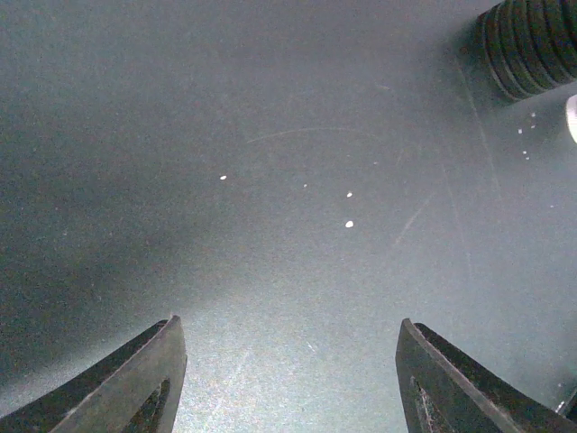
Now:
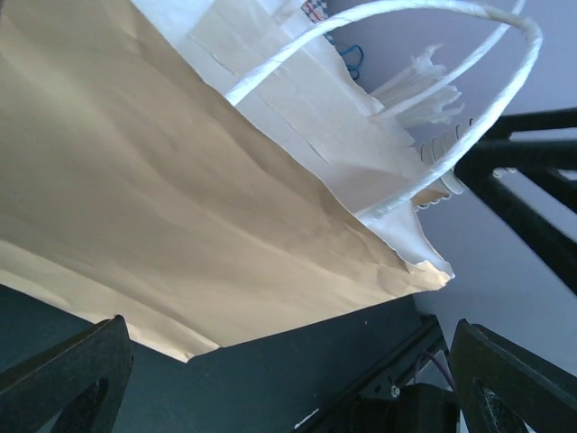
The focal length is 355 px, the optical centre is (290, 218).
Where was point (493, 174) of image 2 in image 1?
moved
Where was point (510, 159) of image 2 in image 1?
moved
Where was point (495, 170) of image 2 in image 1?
moved
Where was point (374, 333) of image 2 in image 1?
out of view
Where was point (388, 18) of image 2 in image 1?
out of view
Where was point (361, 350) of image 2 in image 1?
out of view
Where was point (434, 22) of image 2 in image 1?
out of view
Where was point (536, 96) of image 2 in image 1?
out of view
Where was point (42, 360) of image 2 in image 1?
on the gripper
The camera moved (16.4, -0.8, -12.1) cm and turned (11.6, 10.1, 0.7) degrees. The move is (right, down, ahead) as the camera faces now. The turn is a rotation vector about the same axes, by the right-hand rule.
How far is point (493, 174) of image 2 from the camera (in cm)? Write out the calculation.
In image 1: it moved, so can't triangulate
Estimated depth ≈ 15.2 cm
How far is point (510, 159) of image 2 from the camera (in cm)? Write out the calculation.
In image 1: it moved, so can't triangulate
Estimated depth ≈ 14.4 cm
